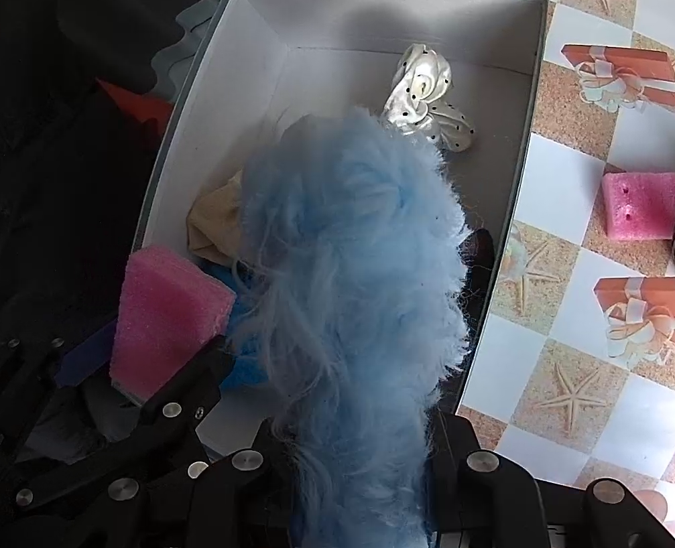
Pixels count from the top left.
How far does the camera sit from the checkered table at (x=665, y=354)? 20.6 cm
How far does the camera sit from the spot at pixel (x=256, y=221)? 8.6 cm
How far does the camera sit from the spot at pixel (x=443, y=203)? 8.4 cm
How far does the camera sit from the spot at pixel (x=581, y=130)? 23.3 cm
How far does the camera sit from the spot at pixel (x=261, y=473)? 7.5 cm
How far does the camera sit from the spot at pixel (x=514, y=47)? 21.8 cm
